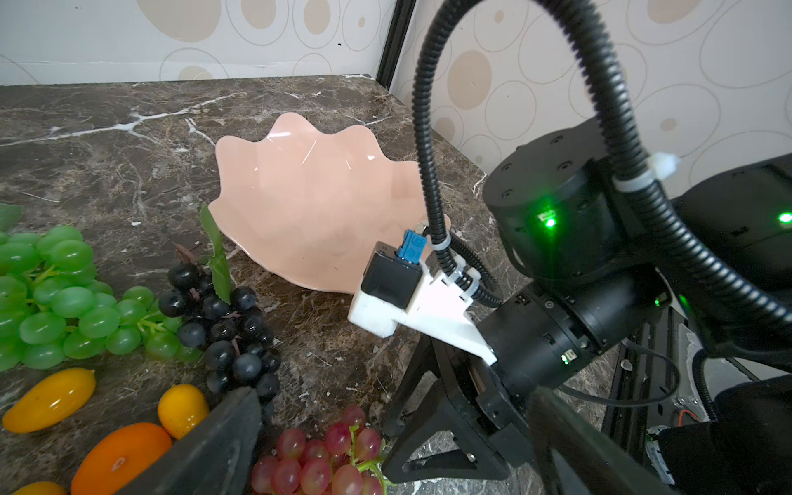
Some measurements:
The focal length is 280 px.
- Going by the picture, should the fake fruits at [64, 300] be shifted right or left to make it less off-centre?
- right
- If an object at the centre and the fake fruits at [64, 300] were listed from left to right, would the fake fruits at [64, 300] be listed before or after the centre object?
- before
